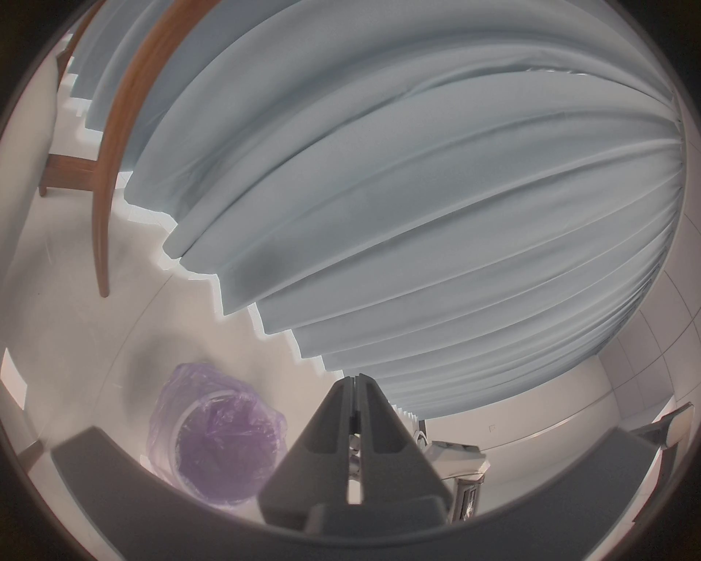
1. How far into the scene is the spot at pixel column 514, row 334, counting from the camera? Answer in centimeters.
68.1 cm
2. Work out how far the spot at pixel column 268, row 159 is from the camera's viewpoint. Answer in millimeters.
256 mm
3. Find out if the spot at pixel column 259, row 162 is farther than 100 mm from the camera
yep
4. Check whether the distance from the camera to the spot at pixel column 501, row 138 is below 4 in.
nope
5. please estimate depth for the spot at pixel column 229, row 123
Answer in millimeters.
248 mm
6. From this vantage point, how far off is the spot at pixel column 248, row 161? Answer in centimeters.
25.1 cm
